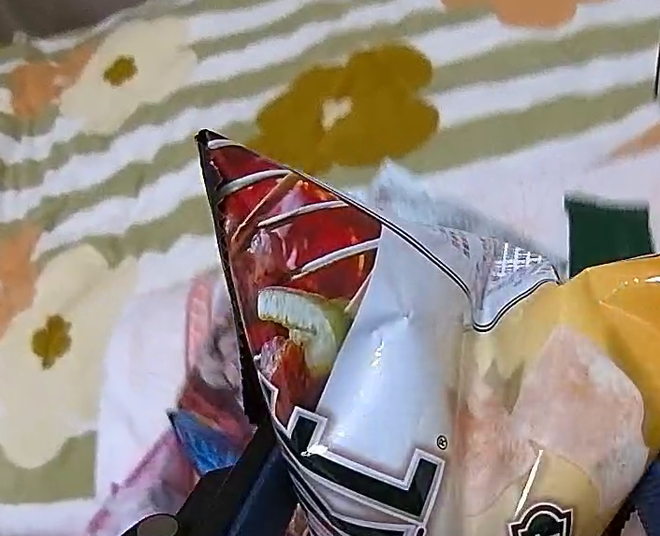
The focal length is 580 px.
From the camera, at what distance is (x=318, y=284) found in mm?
100

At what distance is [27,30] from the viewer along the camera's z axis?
4.264 ft

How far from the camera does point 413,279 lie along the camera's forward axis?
10.0cm

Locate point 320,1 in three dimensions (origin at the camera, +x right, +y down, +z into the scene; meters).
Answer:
(-0.038, -0.501, 1.009)

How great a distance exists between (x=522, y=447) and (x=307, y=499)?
0.126 feet

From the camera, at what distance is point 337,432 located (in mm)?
90

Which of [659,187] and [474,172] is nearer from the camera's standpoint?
[659,187]

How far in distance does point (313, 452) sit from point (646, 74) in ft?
2.61

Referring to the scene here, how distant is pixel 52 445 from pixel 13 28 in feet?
3.96

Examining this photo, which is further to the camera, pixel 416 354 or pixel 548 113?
pixel 548 113

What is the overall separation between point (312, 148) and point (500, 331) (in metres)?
0.69

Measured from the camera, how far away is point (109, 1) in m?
1.26

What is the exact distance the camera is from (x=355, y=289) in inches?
3.85

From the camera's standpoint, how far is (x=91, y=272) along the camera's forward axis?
0.74m

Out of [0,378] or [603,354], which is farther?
[0,378]

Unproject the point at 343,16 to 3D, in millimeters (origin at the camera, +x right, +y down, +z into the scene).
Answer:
(7, -446, 959)

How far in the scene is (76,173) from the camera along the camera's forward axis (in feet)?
3.02

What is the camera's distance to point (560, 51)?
0.76 m

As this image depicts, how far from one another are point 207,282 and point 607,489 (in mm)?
367

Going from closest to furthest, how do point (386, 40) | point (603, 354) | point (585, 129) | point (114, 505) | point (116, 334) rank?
1. point (603, 354)
2. point (114, 505)
3. point (116, 334)
4. point (585, 129)
5. point (386, 40)

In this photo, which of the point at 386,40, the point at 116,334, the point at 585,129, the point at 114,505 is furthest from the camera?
the point at 386,40

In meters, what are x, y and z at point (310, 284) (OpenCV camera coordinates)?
(-0.003, 0.003, 0.100)
